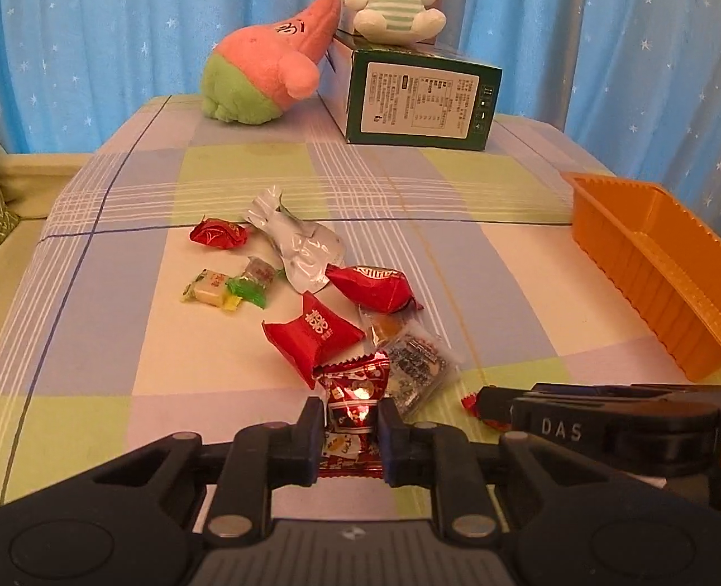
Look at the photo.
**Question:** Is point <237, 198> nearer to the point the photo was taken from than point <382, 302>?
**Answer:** No.

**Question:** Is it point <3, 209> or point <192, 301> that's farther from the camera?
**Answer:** point <3, 209>

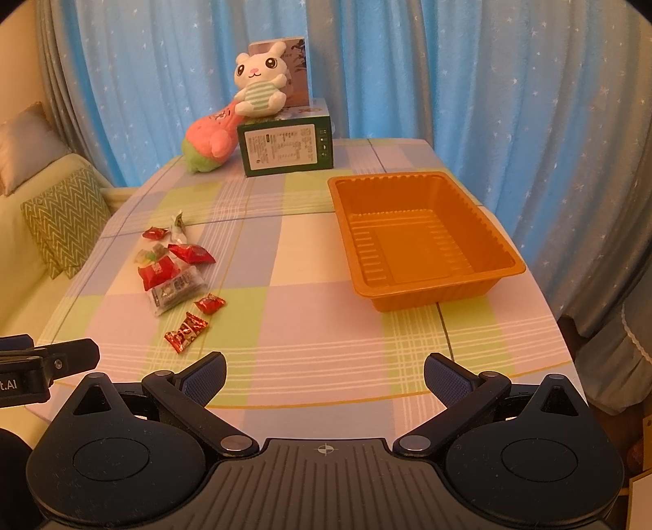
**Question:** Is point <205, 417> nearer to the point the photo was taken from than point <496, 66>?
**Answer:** Yes.

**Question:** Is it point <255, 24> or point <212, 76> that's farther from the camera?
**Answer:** point <212, 76>

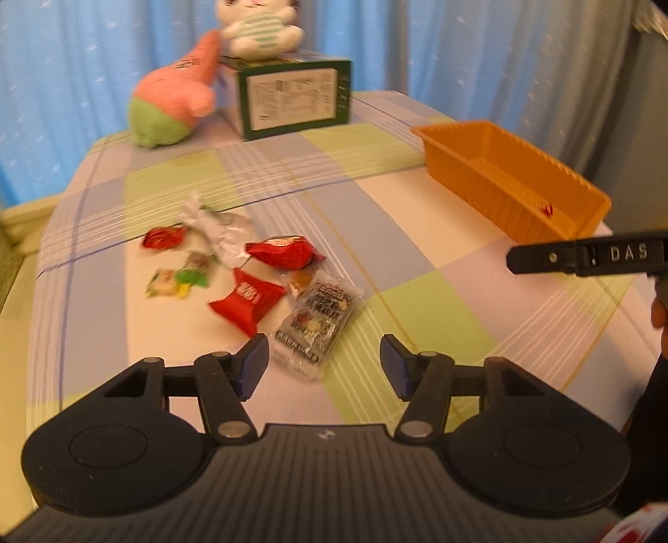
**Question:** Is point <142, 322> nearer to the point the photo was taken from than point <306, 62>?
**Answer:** Yes.

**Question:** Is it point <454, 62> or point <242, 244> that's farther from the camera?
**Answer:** point <454, 62>

